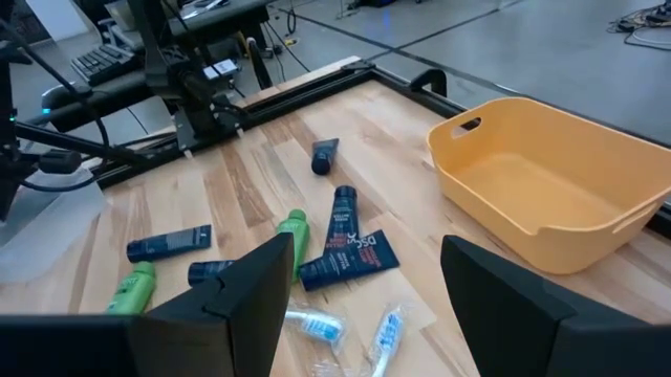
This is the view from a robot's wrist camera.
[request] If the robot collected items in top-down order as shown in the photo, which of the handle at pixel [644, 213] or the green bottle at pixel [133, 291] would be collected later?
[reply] the green bottle
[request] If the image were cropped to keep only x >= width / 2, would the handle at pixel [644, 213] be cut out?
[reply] no
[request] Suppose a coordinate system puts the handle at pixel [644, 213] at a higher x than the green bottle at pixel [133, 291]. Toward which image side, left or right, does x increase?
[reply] right
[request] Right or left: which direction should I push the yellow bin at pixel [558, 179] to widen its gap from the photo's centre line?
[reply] right
